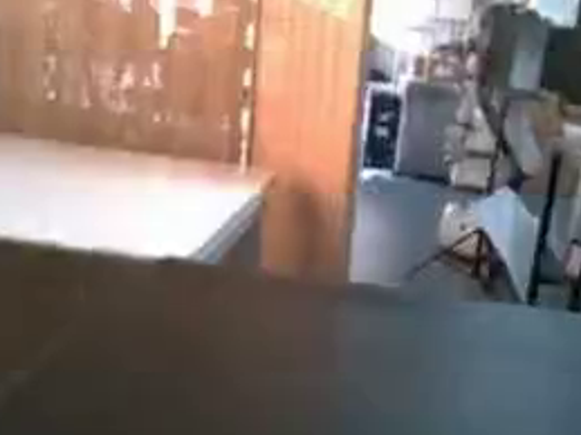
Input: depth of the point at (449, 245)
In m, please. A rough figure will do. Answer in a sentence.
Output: The point at (449, 245) sits about 3.9 m away.
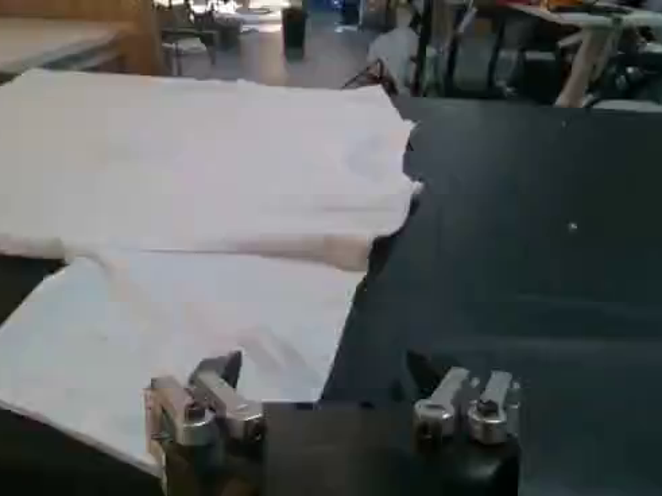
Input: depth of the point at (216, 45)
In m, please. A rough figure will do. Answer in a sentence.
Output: The point at (216, 45) sits about 4.9 m away.
